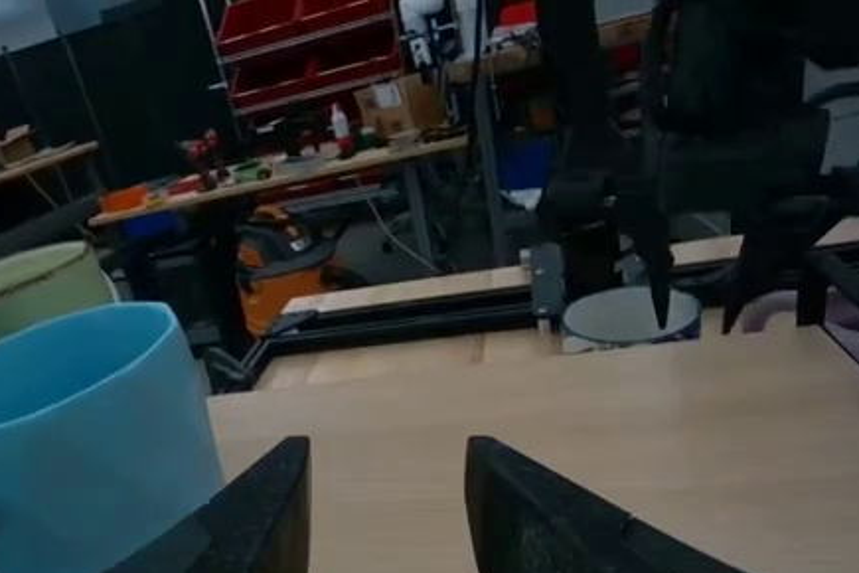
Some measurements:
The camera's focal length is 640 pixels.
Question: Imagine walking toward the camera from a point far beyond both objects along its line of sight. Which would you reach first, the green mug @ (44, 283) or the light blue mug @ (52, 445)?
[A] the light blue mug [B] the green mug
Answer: [B]

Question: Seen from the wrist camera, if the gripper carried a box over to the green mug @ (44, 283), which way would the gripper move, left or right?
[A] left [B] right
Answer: [A]

